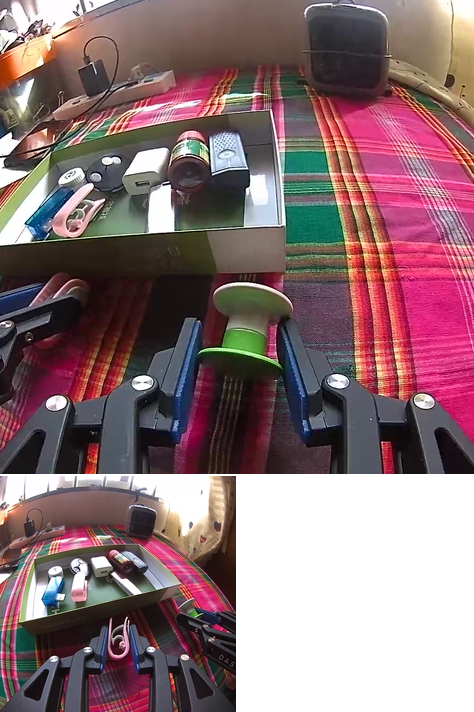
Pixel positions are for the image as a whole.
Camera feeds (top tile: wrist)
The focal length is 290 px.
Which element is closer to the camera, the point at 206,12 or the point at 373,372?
the point at 373,372

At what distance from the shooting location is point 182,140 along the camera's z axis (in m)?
0.220

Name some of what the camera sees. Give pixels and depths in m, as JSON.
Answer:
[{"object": "small heater", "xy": [347, 51], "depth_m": 0.295}, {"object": "plaid cloth", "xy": [451, 244], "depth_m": 0.152}]

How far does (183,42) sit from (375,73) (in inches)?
15.79

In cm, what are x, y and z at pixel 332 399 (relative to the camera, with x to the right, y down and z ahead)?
(2.7, 4.5, 6.9)

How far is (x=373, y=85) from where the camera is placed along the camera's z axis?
31.3 centimetres

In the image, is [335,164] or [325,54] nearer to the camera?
[335,164]

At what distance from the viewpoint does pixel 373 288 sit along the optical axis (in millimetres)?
141

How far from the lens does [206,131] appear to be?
0.245m

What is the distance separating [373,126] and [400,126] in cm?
3.5

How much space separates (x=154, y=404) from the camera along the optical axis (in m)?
0.069

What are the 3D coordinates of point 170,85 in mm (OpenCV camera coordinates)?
(-119, -273, 462)

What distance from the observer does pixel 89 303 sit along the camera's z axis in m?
0.159

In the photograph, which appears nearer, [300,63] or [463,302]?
[463,302]

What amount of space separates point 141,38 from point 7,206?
0.504 meters

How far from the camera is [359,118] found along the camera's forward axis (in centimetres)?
28.8

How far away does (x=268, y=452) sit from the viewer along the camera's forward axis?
0.094 metres
